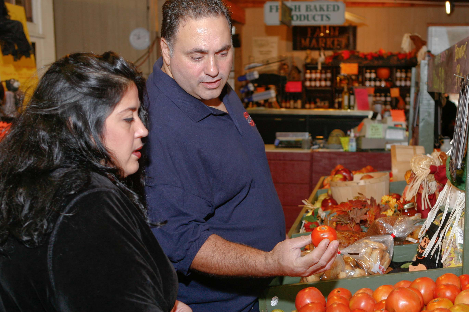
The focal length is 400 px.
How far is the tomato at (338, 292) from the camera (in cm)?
137.8
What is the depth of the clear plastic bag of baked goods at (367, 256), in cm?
170.6
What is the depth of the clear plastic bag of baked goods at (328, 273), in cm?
159.6
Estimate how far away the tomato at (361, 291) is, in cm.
135.4
